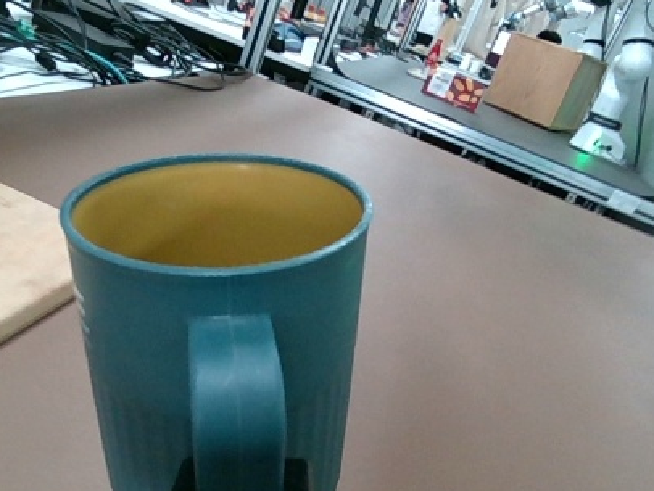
Check whether the camera can see a handle. Yes or no? Yes
Answer this for the image: the spot at pixel <158, 50> closer to the camera than the spot at pixel <303, 290>? Yes or no? No
Between the spot at pixel <157, 73> and the spot at pixel <593, 411>, which is further from where the shot was taken? The spot at pixel <157, 73>
